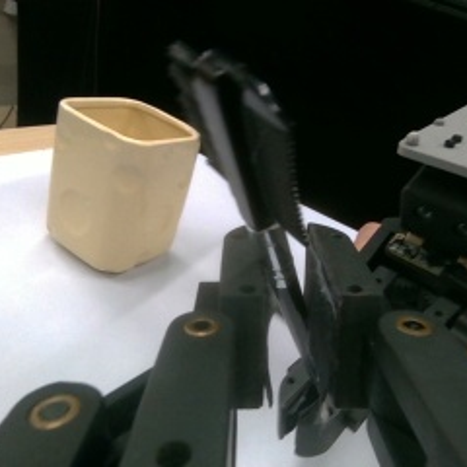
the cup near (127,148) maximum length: 14 cm.
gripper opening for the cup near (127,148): 9 cm.
